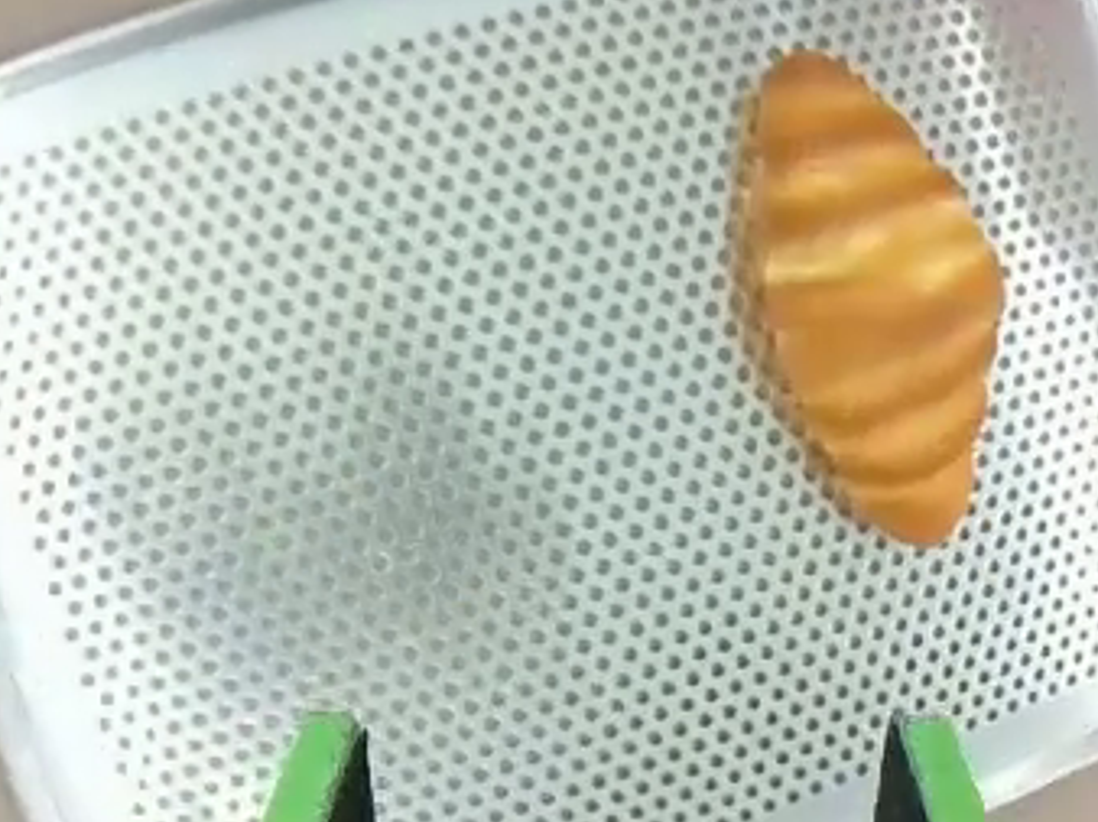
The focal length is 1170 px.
(1) open gripper how much for the croissant at pixel (868, 264)? (Unit: meters) Digits only.
Solution: 0.071
(2) From end to end, how long is the croissant at pixel (868, 264)? (Unit: meters) Digits only.
Solution: 0.140
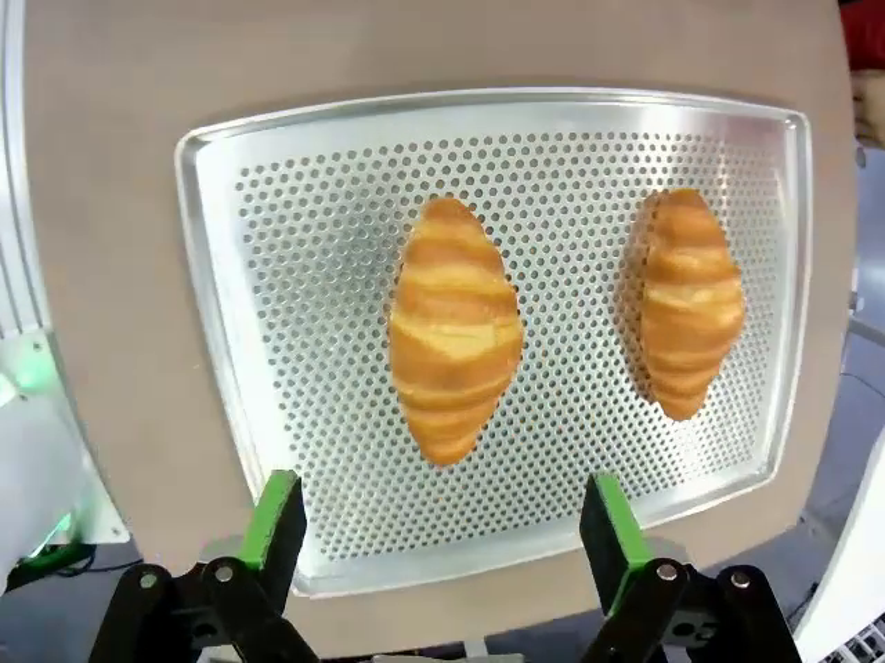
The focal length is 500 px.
(3) open gripper how much for the bread at pixel (457, 328)? (Unit: meters) Digits only.
Solution: 0.067
(4) From end to end, how long is the bread at pixel (457, 328)? (Unit: meters) Digits only.
Solution: 0.140
